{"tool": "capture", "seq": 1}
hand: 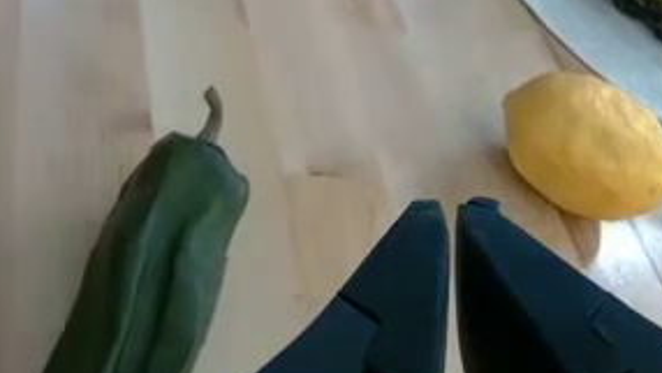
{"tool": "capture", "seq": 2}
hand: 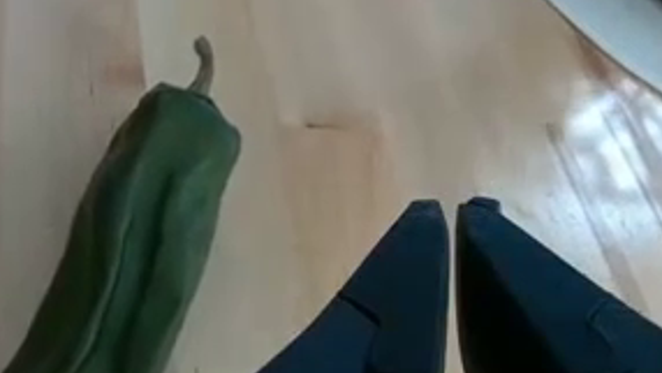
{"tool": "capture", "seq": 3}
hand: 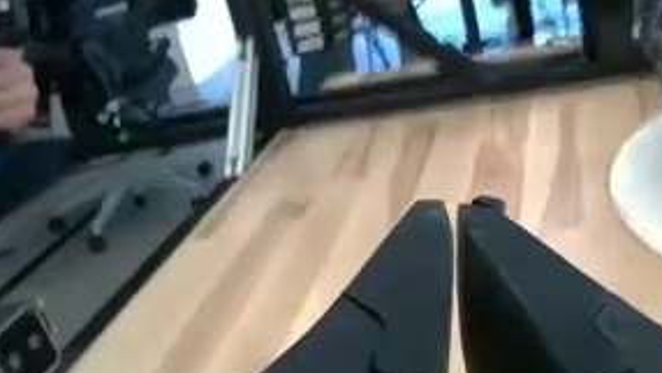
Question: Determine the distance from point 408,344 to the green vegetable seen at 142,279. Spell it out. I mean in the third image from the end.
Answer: five inches

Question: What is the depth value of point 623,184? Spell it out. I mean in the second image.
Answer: thirteen inches

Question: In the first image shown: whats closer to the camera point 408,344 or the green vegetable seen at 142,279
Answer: point 408,344

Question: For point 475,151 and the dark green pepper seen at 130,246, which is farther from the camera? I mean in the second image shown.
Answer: point 475,151

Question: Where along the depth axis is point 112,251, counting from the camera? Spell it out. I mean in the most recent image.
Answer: one hundred ten inches

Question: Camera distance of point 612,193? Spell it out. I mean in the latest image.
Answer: twenty inches

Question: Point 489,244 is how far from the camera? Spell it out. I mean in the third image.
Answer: three inches

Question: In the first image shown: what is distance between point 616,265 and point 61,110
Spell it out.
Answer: nine inches

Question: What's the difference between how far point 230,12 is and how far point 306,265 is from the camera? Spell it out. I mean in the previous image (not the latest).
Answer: two inches

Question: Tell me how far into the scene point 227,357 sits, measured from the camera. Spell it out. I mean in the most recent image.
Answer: eighteen inches

